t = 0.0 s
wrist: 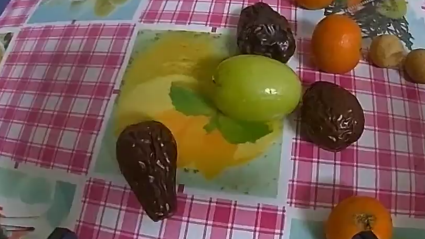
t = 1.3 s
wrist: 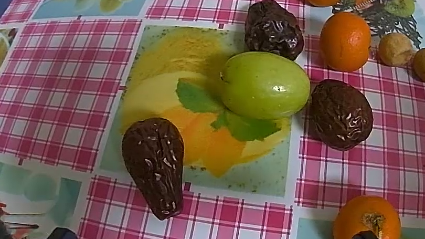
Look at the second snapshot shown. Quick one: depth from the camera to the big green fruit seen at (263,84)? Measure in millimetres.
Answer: 171
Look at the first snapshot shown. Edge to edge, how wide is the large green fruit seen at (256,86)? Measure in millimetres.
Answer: 51
